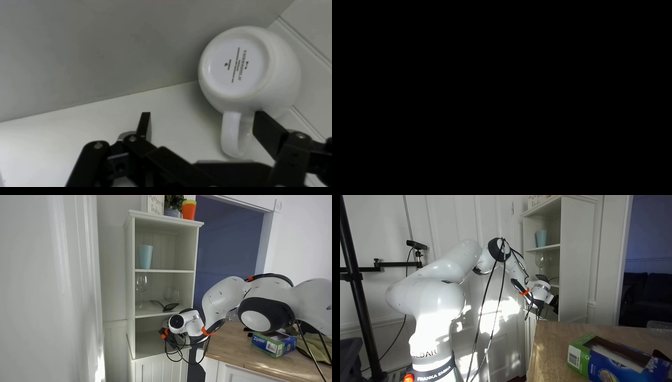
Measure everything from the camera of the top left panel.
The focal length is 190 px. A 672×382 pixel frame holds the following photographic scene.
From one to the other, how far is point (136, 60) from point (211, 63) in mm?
79

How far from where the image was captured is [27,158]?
108 mm

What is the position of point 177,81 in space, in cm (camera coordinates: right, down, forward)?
(1.1, -1.4, 21.4)

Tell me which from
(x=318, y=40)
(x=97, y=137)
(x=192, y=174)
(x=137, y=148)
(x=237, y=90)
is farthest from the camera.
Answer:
(x=318, y=40)

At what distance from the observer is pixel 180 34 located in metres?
0.145

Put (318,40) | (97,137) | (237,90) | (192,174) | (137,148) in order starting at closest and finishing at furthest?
(192,174) < (137,148) < (97,137) < (237,90) < (318,40)

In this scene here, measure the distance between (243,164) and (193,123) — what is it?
0.108 m

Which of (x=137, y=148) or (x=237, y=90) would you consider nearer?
(x=137, y=148)

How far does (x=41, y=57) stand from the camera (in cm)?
9.1

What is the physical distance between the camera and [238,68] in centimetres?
16.9

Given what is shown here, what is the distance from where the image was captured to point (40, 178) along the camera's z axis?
0.348ft

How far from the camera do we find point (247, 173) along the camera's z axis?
3.46 inches

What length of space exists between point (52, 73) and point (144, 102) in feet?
0.295

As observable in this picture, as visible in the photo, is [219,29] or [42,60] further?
[219,29]

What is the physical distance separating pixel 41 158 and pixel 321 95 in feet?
0.926

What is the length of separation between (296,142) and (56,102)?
14.7 centimetres

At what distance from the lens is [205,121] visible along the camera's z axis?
0.212 meters

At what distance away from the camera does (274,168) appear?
7.9 cm

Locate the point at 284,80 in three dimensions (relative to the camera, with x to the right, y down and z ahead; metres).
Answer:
(0.097, -0.011, 0.157)

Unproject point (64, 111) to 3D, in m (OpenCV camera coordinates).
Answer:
(-0.072, 0.012, 0.133)

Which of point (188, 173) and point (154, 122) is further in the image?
point (154, 122)

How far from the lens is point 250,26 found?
17.2 cm
